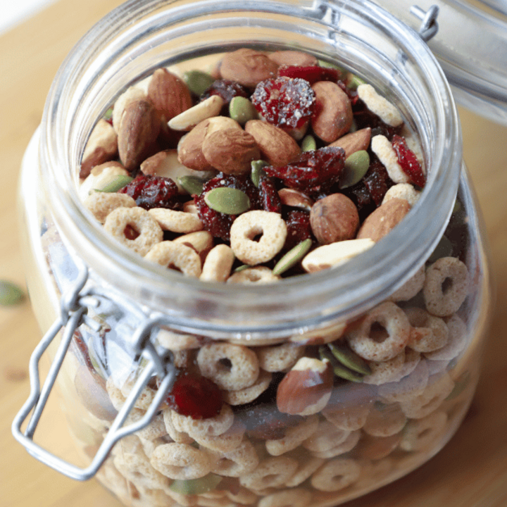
[request] If I'm looking through this camera, how far away is the dried cranberry at 311,170?
[reply] 22.4 centimetres
[request] Distance between the metal wire clasp at 41,395 and the oat cereal ring at 380,333 please
[reply] 7.9 centimetres
[request] I'd like the distance from the camera to the whole almond with skin at 137,133.
[reply] 23.8 centimetres
[request] Which is the closer of the two, point 452,3 or the metal wire clasp at 41,395?
[reply] the metal wire clasp at 41,395
